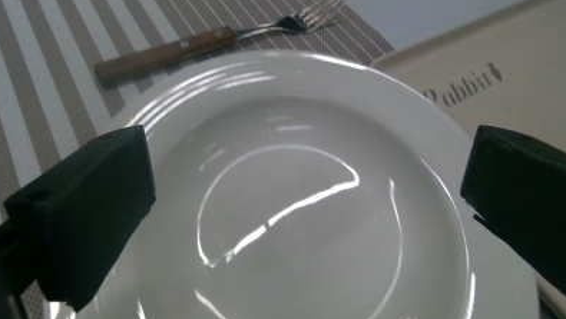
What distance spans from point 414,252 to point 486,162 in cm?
9.8

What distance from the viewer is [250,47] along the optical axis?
243 mm

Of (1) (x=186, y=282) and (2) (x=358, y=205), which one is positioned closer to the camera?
(1) (x=186, y=282)

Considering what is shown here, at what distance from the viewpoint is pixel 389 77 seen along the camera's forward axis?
193mm

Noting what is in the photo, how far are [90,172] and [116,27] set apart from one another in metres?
0.221

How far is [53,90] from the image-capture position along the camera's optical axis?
20.3 cm

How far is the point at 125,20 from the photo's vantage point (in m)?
0.244

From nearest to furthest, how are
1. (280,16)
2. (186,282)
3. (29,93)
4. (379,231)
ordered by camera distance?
(186,282)
(379,231)
(29,93)
(280,16)

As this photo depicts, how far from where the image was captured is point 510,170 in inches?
2.81

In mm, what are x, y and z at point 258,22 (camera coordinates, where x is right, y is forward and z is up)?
(-20, 261, 115)

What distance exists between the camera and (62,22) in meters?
0.235

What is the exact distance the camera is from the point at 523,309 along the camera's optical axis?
13.0cm

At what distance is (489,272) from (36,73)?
0.289 meters

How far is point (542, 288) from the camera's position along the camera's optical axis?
163 millimetres

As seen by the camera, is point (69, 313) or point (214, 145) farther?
point (214, 145)

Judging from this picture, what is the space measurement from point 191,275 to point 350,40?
0.712ft

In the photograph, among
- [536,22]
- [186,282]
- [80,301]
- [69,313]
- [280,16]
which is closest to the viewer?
[80,301]

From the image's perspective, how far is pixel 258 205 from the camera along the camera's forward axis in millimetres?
171

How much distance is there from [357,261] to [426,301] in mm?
36

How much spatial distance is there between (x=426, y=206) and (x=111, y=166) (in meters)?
0.153

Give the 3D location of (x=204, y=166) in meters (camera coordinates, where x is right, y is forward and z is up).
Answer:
(-0.043, 0.172, -0.004)

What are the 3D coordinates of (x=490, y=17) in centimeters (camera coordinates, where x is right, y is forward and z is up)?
(19.1, 28.2, 13.0)

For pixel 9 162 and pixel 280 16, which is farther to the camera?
pixel 280 16
